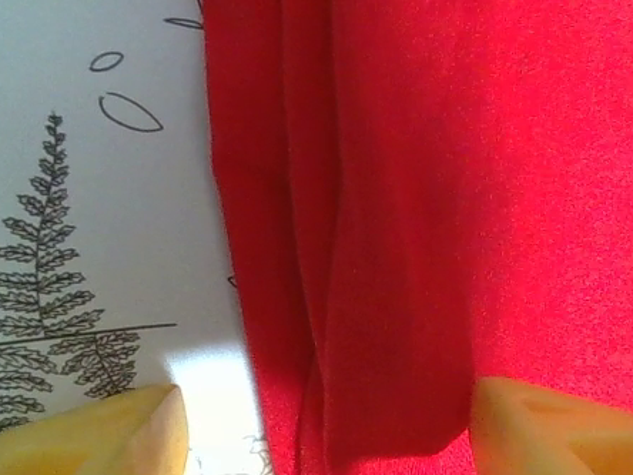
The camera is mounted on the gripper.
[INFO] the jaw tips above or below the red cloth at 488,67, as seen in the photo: below
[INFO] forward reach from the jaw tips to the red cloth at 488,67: 3 centimeters
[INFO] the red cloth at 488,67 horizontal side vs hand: right
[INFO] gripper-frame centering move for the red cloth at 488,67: right: 3 centimeters; up: 5 centimeters
